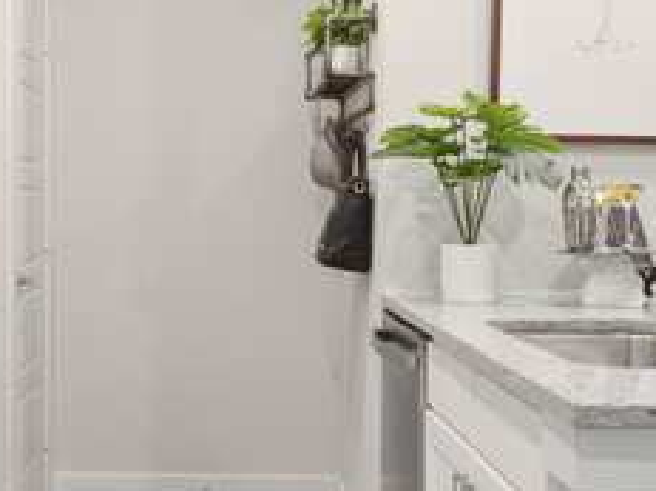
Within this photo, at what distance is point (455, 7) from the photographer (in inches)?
118

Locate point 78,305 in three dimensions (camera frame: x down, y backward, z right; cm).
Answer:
(23, -408, -97)

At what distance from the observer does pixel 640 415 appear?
1411 mm

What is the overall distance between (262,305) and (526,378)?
8.57 feet

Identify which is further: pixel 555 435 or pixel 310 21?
pixel 310 21

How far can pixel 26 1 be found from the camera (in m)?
3.55

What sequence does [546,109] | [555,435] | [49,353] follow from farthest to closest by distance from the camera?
1. [49,353]
2. [546,109]
3. [555,435]

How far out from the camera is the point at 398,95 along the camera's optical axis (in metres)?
2.98

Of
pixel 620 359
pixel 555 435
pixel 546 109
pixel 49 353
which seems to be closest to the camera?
pixel 555 435

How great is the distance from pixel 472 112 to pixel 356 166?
0.50 meters

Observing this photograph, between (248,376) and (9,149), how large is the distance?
1428 millimetres

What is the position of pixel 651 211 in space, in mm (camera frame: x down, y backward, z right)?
(-96, -3055, 868)

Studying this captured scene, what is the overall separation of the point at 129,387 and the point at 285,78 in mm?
1336

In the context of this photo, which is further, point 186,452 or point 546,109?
point 186,452

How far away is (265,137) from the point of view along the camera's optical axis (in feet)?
13.6

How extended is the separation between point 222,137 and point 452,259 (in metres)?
1.55

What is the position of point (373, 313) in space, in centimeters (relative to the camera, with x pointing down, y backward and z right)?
(19, -316, 12)

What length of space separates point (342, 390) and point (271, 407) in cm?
31

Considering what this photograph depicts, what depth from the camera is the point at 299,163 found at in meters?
4.15

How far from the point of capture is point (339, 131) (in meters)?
3.42

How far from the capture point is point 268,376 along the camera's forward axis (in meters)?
4.17

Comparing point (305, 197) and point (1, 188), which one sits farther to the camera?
point (305, 197)

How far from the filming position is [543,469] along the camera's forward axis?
1611 millimetres
